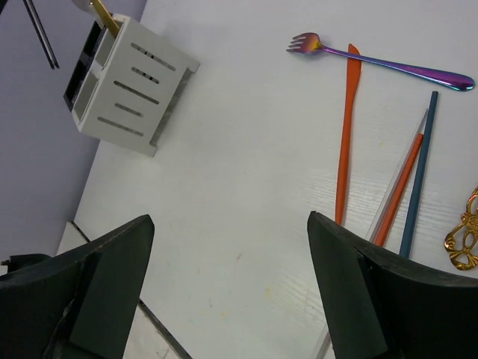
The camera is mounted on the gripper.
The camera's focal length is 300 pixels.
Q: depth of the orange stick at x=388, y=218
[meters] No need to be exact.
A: About 0.23 meters from the camera.
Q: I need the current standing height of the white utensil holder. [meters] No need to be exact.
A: It's 0.13 meters tall.
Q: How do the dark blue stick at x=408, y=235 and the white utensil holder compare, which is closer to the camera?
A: Should be the dark blue stick.
